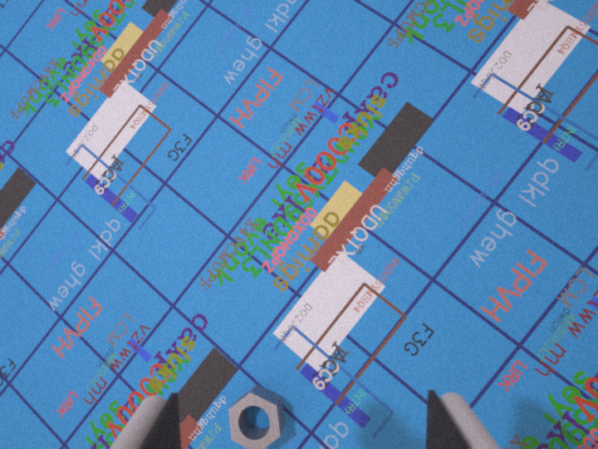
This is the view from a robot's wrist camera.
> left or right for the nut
Left.
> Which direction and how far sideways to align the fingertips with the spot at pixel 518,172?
11.4 cm right.
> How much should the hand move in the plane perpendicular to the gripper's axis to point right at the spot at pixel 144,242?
9.5 cm left and 2.5 cm up.
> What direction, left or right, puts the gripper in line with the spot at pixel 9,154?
Left.
